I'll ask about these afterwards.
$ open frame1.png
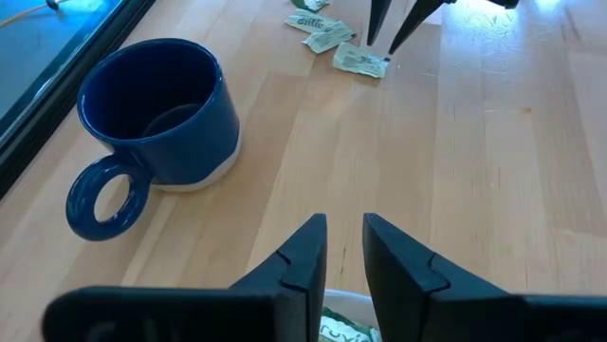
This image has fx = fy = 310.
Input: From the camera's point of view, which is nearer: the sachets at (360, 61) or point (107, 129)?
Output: point (107, 129)
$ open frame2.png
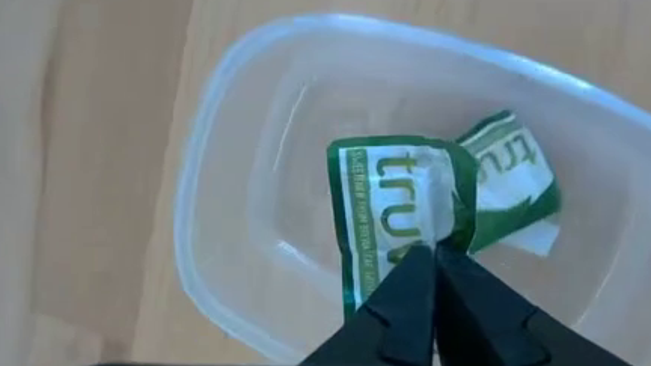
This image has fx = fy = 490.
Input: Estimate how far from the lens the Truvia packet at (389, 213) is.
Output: 0.113 m
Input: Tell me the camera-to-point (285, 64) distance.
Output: 0.170 m
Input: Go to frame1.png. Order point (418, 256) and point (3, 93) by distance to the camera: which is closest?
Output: point (418, 256)
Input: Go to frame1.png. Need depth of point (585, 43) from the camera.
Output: 0.368 m
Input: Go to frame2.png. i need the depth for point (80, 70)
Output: 0.186 m
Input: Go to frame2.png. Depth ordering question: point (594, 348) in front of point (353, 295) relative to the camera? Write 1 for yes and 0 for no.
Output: 1
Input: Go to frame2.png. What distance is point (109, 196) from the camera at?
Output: 0.194 m
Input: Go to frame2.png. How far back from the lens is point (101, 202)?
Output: 0.195 m
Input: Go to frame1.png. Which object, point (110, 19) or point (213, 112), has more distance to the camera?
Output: point (110, 19)
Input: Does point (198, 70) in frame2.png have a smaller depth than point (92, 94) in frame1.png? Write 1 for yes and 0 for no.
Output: 1
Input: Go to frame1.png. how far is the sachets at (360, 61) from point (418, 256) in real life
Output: 0.326 m
